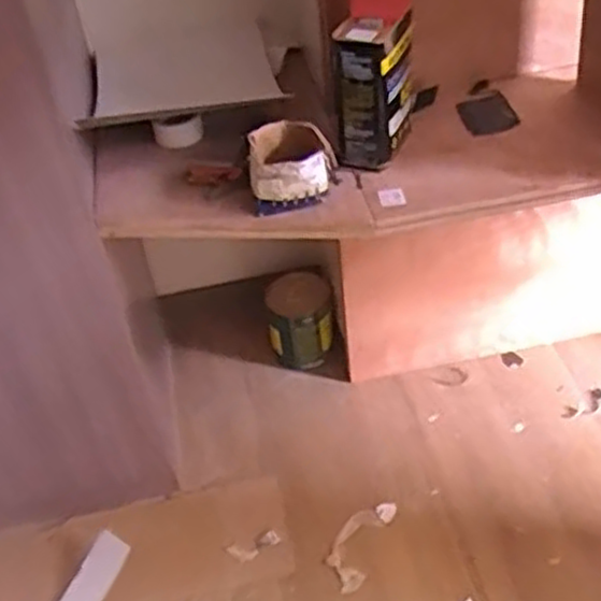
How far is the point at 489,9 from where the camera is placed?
148.5 centimetres

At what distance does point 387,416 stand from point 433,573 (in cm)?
40.1

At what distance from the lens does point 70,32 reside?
126.2cm

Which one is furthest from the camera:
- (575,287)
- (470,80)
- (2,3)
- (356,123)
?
(575,287)

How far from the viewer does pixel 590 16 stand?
1.408 m

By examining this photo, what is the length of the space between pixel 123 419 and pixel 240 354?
0.495 metres

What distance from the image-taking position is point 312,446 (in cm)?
193.0

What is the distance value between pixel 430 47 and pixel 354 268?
1.715ft

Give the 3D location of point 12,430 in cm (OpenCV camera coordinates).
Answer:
(-59.7, 26.9, 168.0)

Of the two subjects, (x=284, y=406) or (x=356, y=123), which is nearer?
(x=356, y=123)

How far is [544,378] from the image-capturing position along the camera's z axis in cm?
200.5

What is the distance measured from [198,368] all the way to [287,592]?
0.666m

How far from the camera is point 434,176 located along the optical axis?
137.3 centimetres

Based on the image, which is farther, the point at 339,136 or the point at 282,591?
the point at 282,591

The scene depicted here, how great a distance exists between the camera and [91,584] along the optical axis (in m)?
1.674

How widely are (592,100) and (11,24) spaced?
1.006 meters

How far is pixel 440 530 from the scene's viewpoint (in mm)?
1738

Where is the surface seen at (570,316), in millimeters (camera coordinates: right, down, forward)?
(682, 40, 2054)

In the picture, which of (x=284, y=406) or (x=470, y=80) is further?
(x=284, y=406)

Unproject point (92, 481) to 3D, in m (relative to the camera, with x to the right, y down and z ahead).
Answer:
(-0.446, 0.387, 1.752)

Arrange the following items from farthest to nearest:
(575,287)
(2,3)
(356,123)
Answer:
1. (575,287)
2. (356,123)
3. (2,3)

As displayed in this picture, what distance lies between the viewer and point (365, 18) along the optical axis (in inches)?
49.23

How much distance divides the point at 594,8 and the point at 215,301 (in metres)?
1.196
